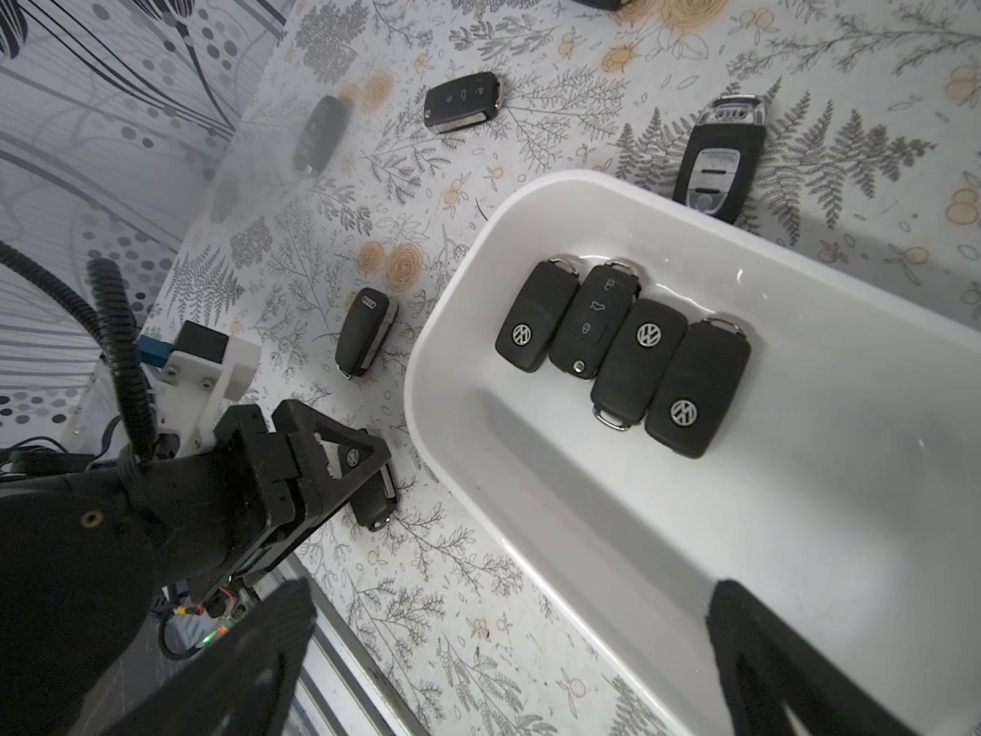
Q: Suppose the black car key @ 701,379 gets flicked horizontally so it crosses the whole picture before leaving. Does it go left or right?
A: Left.
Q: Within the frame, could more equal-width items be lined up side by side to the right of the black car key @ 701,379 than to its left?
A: No.
